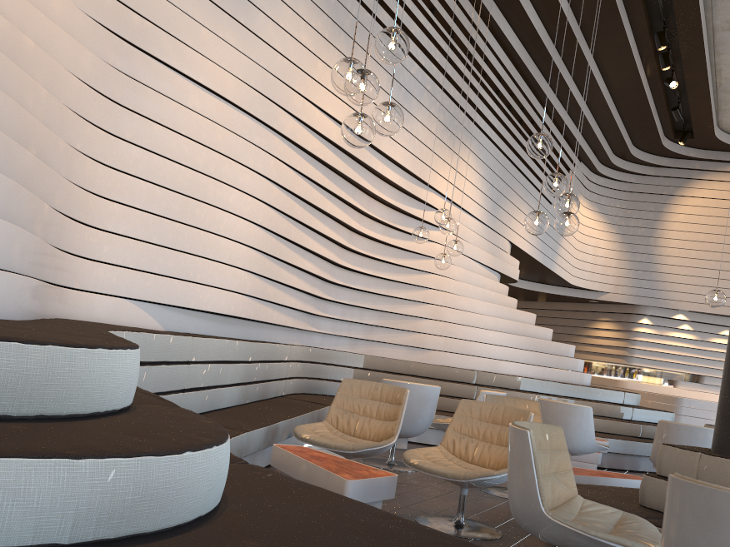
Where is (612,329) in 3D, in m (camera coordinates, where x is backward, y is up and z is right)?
(-16.50, -1.26, 5.49)

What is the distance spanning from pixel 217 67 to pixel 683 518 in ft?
13.2

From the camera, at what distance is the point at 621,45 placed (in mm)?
10994

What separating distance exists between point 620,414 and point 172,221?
22.2 ft

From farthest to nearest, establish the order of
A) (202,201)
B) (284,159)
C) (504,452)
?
(284,159) > (202,201) > (504,452)

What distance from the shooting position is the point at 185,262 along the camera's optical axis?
4837mm

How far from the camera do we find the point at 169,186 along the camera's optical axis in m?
4.66

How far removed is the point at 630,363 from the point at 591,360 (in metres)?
1.32

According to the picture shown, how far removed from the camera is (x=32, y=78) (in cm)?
335

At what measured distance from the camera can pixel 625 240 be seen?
52.0ft

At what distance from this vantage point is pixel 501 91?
407 inches

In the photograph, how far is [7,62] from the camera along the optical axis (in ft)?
10.2

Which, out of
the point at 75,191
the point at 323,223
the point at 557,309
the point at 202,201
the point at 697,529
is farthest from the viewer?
the point at 557,309

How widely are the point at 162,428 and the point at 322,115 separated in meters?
4.84

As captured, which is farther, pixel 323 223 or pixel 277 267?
pixel 323 223

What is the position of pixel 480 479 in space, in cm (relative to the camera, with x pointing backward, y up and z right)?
(-401, -114, 64)

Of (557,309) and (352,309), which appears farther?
(557,309)

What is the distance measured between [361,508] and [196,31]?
3701 millimetres

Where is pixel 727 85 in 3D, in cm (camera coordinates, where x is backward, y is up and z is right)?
(-1276, 307, 598)

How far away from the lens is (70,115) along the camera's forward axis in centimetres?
380

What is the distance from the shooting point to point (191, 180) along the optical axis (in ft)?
15.9

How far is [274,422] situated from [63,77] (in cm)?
263

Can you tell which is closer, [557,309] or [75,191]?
[75,191]
